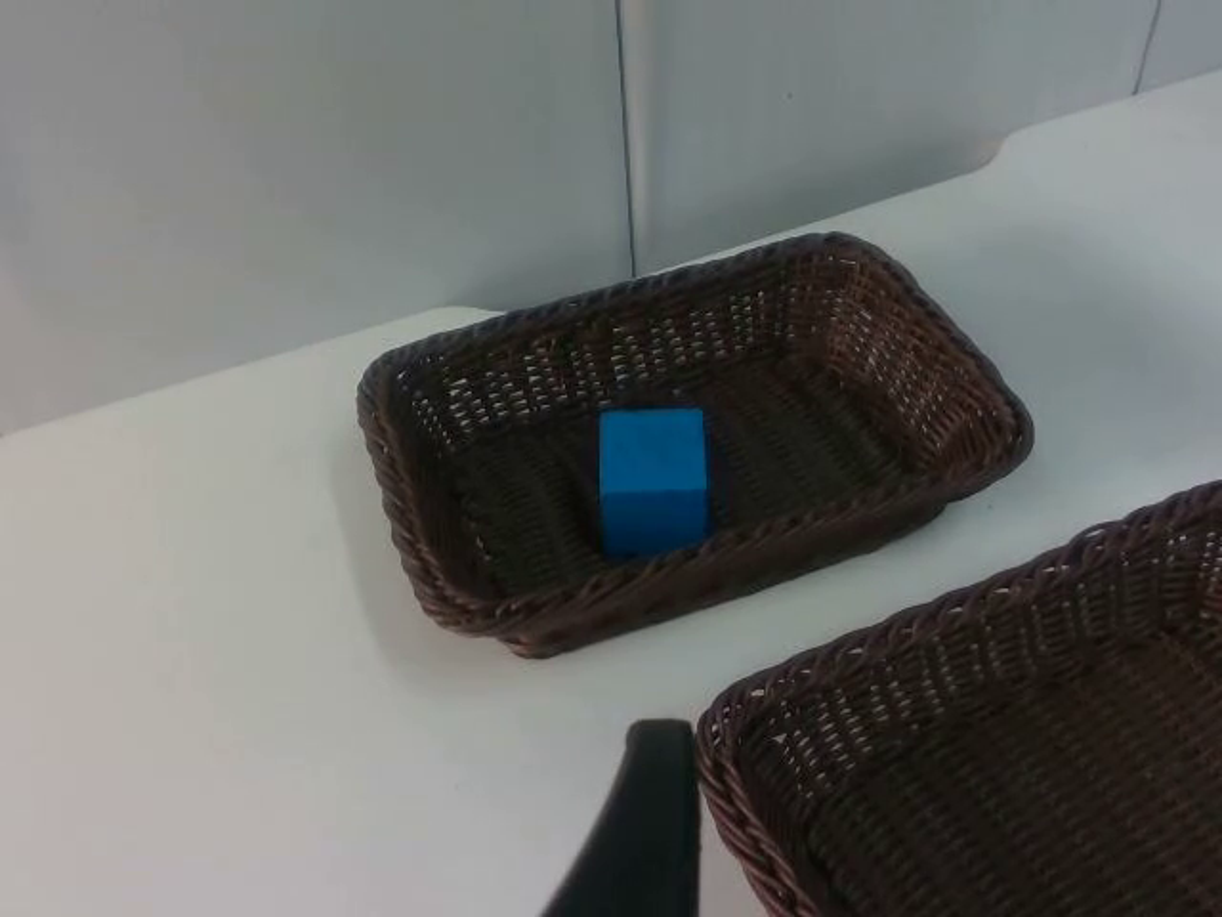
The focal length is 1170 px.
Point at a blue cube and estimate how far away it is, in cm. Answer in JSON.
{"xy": [652, 449], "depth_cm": 54.1}
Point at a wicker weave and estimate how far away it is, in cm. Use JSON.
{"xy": [854, 415], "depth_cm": 62.5}
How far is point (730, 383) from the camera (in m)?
0.65
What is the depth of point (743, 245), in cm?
78.0
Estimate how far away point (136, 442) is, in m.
0.67
